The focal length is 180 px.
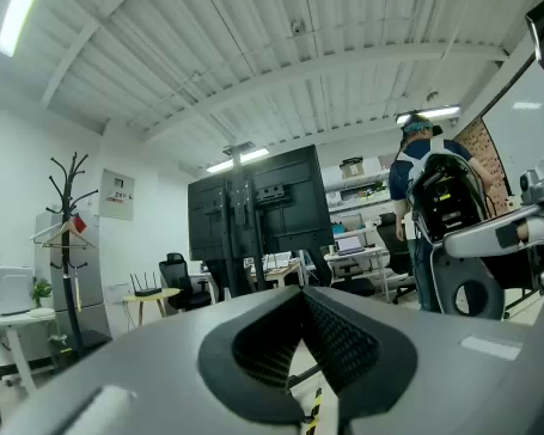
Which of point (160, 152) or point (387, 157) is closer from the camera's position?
point (160, 152)

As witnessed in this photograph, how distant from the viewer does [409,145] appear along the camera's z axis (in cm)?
83.6

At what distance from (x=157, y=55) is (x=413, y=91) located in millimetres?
3429

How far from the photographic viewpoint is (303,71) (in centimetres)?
154.8

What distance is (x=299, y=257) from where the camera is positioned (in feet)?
9.270

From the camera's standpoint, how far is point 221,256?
52.23 inches

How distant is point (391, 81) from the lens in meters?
1.753

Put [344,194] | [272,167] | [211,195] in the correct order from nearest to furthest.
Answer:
[272,167]
[211,195]
[344,194]

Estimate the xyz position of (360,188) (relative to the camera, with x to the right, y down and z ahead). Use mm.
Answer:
(1479, -478, 2767)

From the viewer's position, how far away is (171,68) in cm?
143.9

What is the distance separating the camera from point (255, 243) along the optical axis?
3.600ft

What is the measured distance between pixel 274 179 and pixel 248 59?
1441 mm

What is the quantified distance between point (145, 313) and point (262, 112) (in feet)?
10.187

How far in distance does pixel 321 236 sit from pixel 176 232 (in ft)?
8.602

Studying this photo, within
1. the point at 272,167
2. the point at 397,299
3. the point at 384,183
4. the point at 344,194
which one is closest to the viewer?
the point at 272,167

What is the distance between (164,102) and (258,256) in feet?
7.388

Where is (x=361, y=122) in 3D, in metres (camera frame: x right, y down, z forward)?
(1.603, -1.723, 2.741)

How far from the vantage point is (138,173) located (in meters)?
2.257

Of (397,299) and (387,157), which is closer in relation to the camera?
(397,299)

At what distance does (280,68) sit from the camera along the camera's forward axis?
1630 mm

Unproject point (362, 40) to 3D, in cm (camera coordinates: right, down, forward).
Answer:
(89.4, -185.2, 120.7)

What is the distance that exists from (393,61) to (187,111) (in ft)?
8.538

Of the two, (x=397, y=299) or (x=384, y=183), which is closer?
(x=397, y=299)
